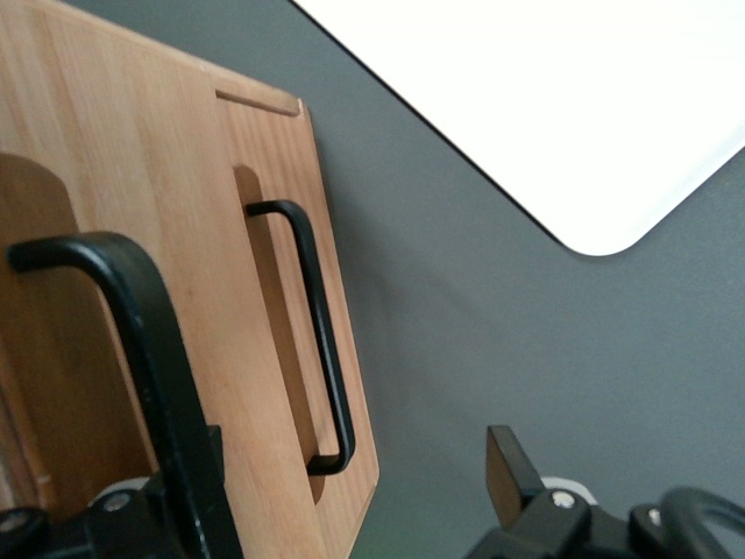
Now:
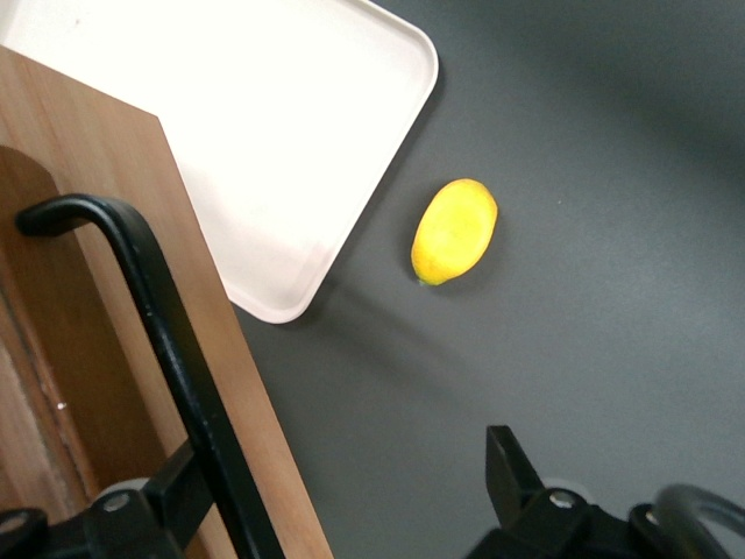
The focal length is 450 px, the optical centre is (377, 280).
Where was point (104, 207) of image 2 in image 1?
moved
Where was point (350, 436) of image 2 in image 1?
[626, 398]
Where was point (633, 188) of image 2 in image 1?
out of view
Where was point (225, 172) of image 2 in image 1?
[568, 55]
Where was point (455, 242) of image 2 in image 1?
out of view
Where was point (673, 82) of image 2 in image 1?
out of view
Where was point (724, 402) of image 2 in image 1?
out of view
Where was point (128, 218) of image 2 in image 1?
moved
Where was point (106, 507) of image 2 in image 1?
on the gripper
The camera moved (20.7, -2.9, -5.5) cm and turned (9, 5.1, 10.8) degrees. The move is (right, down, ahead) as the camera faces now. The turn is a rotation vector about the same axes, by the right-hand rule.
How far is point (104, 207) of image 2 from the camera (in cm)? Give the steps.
In image 1: it moved, so can't triangulate
Estimated depth ≈ 12.5 cm
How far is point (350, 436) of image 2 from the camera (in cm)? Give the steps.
In image 1: (626, 398)
Lens distortion: small
With the camera's turn undone = (626, 398) rotated by (-9, -5.1, -10.8) degrees = (610, 423)
Parallax in x = 610 − 350 = 260 px
Pixels from centre = 610 − 377 = 233 px
Depth = (focal length × move right − pixels from centre × move ahead) / parallax = (450 × 20.7 − 233 × (-5.5)) / 260 = (9315 − (-1281.5)) / 260 = 10596.5 / 260 = 40.8 cm
